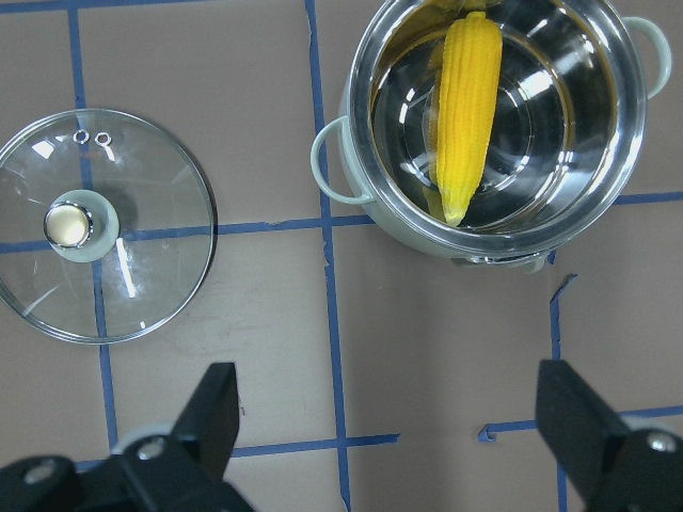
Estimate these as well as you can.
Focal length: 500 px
Q1. Which one is more distant from the lens: the surface at (370, 440) or the surface at (185, 495)?
A1. surface at (370, 440)

Q2. Farther one, the surface at (219, 341) or the surface at (463, 148)?
A2. surface at (219, 341)

Q3. What depth does the camera see the surface at (132, 443) at? (Unit: centimeters)
A3. 9.9

Q4. What's the range from the camera to the surface at (114, 141)? (Unit: centimeters)
A4. 50.7

Q5. Guess how far the surface at (92, 413) is from the lens. (Unit: centimeters)
A5. 52.0

Q6. If I drew a straight line from the surface at (185, 495) to the surface at (114, 141), how long would it be? (Unit: centimeters)
A6. 50.1

